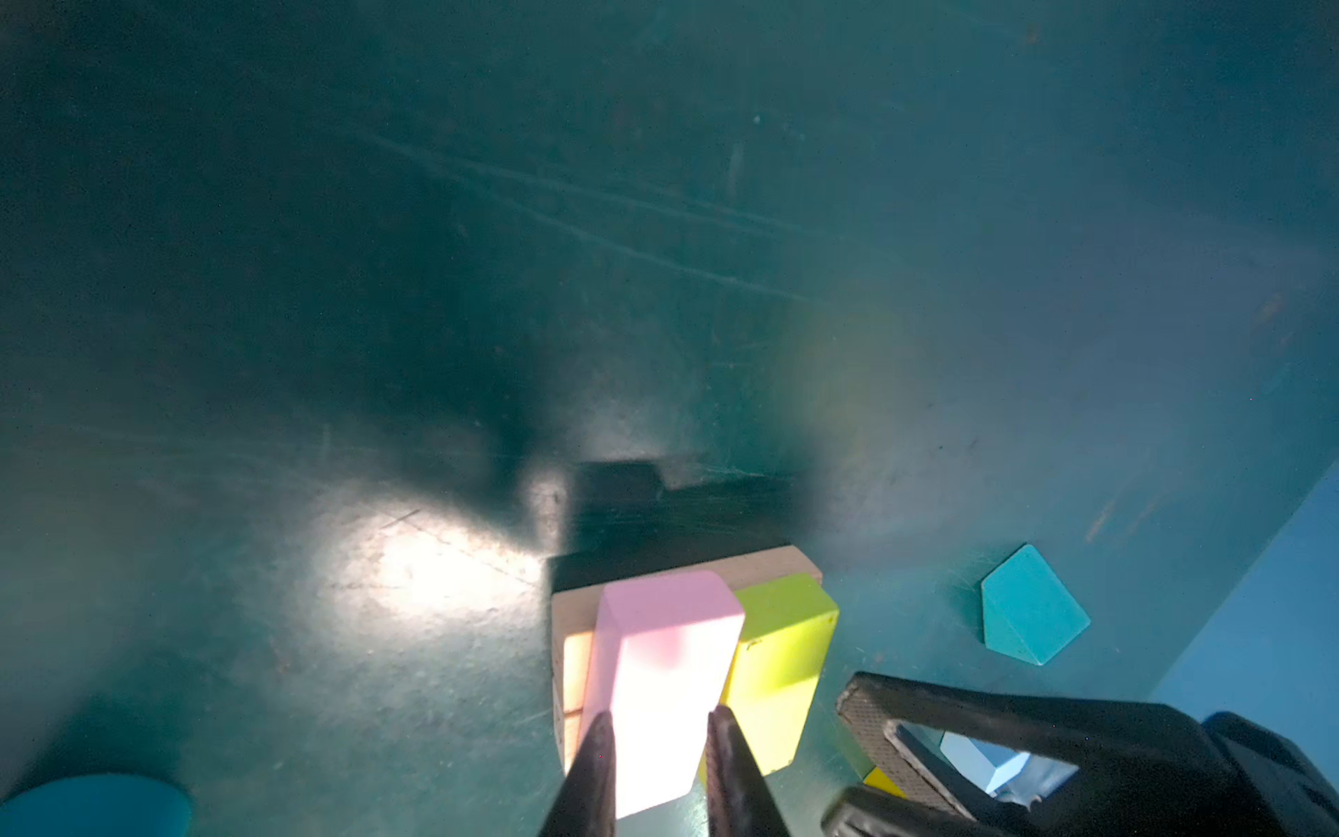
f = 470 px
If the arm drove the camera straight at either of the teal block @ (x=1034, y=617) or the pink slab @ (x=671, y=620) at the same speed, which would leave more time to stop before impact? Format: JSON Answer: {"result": "the teal block"}
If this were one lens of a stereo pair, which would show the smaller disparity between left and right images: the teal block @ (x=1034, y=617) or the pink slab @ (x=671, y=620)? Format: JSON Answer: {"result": "the teal block"}
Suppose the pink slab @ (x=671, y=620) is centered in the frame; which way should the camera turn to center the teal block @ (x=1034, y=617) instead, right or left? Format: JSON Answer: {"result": "right"}
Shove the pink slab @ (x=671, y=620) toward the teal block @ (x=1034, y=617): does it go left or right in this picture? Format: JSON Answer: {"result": "right"}
